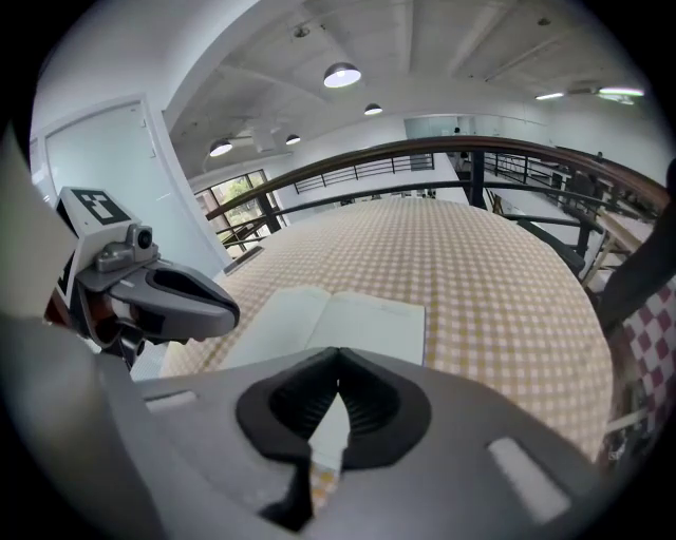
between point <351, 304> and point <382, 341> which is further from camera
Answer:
point <351, 304>
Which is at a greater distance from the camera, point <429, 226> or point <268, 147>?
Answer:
point <268, 147>
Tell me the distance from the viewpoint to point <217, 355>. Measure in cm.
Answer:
22.9 cm
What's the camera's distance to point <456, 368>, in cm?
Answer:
13.5 cm
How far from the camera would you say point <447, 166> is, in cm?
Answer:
381.6 cm
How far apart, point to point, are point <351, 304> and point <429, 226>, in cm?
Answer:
31.0 cm
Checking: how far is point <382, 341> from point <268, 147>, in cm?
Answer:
542.0 cm
